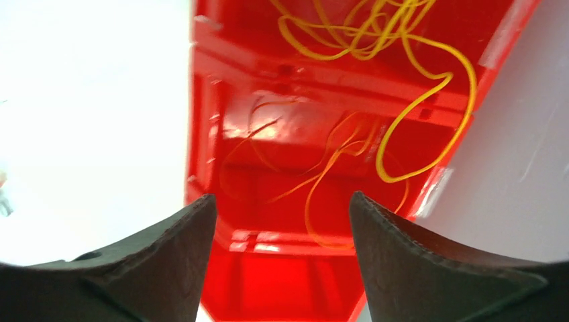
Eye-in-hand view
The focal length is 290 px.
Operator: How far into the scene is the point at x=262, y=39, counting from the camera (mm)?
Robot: Roughly 167 mm.
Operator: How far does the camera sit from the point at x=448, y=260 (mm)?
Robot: Somewhere near 63 mm.
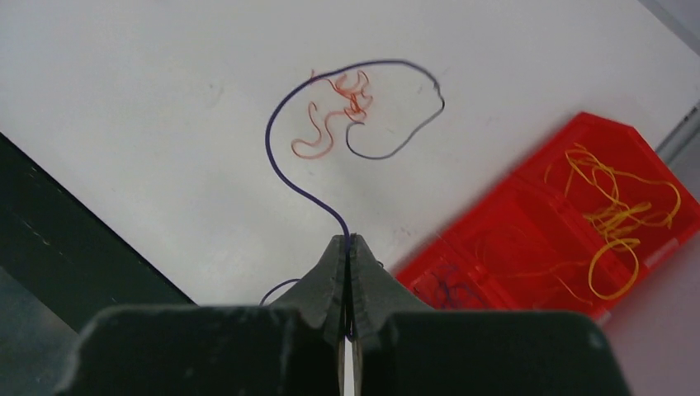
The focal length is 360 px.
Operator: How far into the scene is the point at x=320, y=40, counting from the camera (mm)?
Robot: Roughly 473 mm.
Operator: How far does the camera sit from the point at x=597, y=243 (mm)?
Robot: Somewhere near 400 mm.
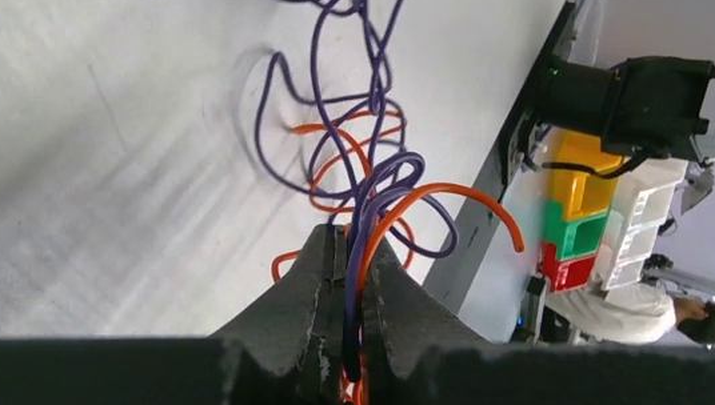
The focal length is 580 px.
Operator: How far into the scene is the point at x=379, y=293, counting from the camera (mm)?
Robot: Roughly 96 mm.
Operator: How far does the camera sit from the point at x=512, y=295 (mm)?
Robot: Somewhere near 815 mm.
